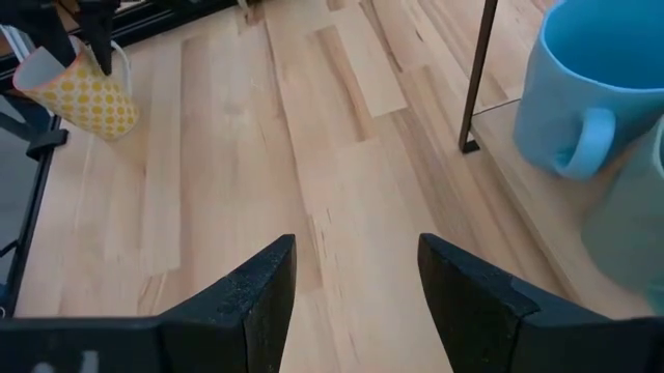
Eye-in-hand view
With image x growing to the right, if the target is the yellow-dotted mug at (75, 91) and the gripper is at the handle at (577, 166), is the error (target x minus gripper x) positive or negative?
negative

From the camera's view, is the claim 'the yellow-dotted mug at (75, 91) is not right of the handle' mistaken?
no

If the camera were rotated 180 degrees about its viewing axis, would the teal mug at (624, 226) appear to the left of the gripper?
yes

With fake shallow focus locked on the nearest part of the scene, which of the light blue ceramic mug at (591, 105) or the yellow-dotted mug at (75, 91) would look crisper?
the light blue ceramic mug

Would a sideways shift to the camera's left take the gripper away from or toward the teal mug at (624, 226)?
away from

